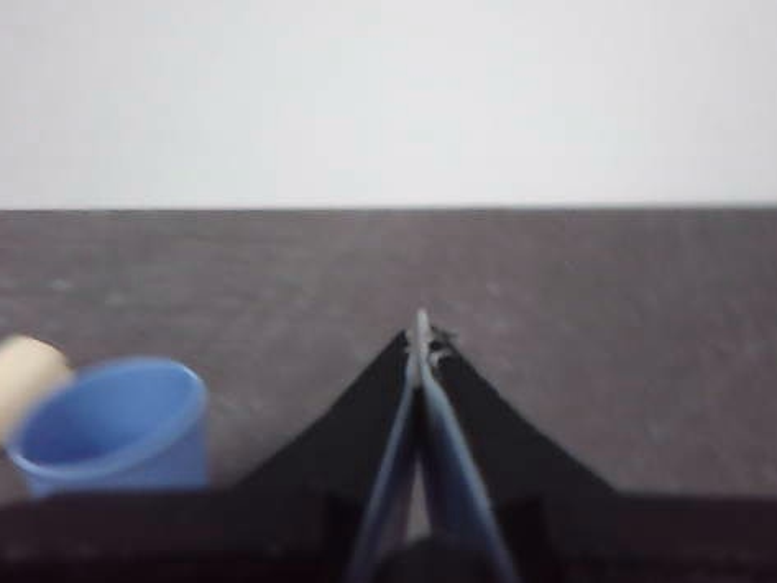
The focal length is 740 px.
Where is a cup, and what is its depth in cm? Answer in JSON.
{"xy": [120, 429], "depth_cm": 35.5}
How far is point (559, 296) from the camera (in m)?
0.605
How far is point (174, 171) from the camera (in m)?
0.829
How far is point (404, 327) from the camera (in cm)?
58.2
